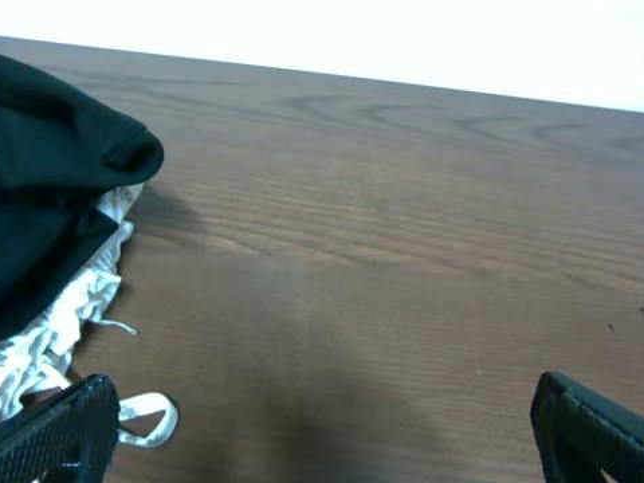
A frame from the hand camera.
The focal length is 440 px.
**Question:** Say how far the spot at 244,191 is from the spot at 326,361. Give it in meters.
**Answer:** roughly 0.176 m

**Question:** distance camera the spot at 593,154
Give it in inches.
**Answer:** Close to 19.4 in.

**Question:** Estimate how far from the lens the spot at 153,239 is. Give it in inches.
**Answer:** Somewhere near 12.7 in.

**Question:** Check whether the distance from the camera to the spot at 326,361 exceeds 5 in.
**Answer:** Yep.

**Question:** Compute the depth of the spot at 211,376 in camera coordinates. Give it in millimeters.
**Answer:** About 248 mm.

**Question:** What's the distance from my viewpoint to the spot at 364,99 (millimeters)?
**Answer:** The camera is 533 mm from the spot at 364,99.

